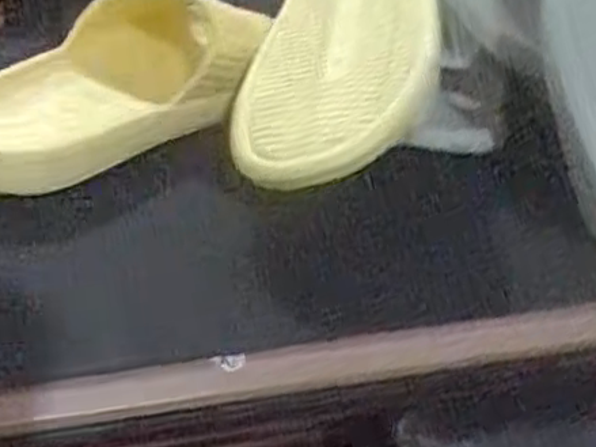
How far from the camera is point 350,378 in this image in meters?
0.39

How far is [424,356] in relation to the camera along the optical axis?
40.0 centimetres

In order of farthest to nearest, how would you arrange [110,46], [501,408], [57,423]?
[110,46]
[501,408]
[57,423]

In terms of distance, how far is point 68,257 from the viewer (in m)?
0.43

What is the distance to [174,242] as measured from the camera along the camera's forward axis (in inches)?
17.61

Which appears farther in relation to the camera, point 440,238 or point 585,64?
point 440,238

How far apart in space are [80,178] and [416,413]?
7.88 inches

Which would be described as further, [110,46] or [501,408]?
[110,46]

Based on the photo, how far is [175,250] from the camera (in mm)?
451

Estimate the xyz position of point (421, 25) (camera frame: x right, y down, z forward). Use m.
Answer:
(0.063, -0.100, 0.448)

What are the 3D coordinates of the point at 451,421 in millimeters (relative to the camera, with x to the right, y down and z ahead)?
(76, 98, 430)

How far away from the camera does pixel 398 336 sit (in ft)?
1.31

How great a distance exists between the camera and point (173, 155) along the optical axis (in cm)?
46.2

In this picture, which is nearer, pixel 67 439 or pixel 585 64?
pixel 67 439

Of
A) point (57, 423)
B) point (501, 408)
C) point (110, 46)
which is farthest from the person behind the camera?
point (110, 46)

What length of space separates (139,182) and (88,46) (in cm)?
10.8

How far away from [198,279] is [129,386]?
132mm

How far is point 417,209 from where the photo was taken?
535 millimetres

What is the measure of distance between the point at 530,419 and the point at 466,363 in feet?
0.20

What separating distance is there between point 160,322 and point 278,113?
134 millimetres

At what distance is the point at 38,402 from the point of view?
337 mm

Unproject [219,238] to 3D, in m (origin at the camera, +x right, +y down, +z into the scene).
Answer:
(-0.041, 0.008, 0.459)

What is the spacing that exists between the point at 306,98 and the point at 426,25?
70mm
